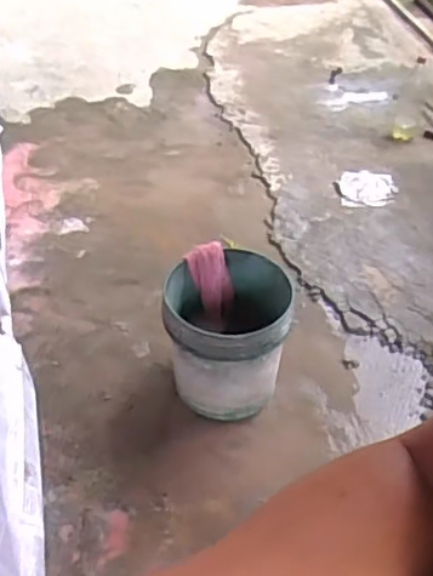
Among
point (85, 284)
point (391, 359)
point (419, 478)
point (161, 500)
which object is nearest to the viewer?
point (419, 478)

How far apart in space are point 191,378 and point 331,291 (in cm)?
69.2

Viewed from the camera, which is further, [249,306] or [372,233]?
[372,233]

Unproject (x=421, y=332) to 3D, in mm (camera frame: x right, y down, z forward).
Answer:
(613, 136, 2096)

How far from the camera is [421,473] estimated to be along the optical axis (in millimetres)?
340

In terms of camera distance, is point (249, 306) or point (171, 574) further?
point (249, 306)

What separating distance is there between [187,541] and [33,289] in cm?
100.2

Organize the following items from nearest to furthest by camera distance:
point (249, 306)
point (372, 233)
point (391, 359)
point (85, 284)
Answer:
point (249, 306) → point (391, 359) → point (85, 284) → point (372, 233)

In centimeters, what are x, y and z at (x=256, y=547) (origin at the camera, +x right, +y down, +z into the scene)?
(1.8, 11.5, 30.7)

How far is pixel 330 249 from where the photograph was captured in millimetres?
2401

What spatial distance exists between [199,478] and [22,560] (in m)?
0.669

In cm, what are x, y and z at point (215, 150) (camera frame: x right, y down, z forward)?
(-0.4, -54.0, 283.3)

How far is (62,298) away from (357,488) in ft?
6.289

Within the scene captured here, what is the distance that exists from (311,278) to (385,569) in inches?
77.57

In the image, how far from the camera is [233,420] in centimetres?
180.7

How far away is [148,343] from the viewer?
199.0cm

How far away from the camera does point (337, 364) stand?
6.553ft

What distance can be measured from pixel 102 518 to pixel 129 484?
0.404ft

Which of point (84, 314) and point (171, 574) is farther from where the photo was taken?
point (84, 314)

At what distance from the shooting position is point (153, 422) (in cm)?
182.5

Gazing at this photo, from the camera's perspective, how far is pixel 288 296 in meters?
1.728

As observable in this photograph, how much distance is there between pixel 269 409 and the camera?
1833mm

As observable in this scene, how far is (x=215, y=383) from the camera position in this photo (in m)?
1.696
